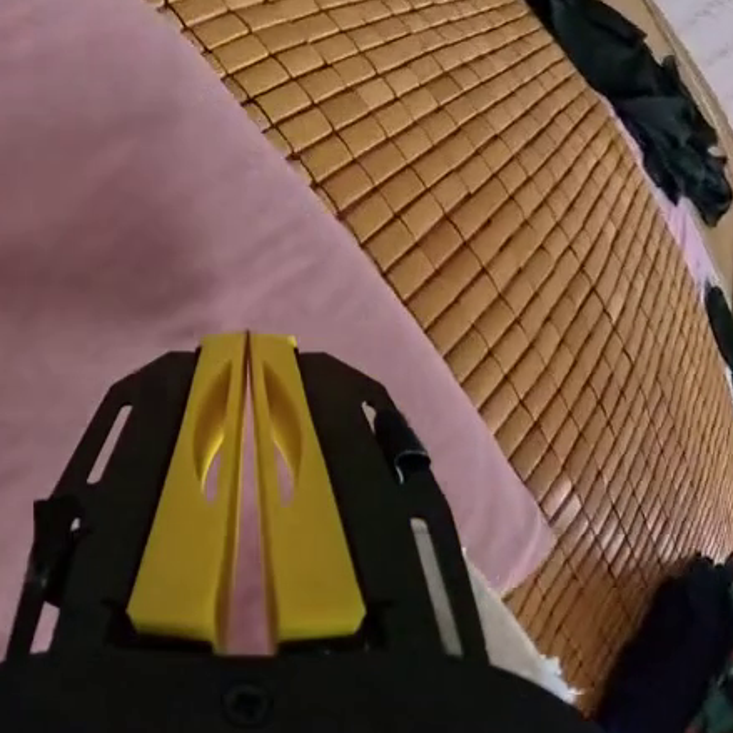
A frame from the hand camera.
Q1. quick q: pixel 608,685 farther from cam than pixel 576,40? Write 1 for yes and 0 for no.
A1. 0

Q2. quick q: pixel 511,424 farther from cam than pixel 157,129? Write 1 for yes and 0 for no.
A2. 1

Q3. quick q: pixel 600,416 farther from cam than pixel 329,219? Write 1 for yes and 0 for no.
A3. 1

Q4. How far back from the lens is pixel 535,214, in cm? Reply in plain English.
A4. Roughly 42.7 cm from the viewpoint.

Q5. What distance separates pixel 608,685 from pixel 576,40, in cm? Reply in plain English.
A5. I'd say 81.2 cm.

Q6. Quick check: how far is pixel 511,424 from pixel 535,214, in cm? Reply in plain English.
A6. Somewhere around 20.0 cm.

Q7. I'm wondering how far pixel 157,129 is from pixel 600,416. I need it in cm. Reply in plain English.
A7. The distance is about 44.6 cm.

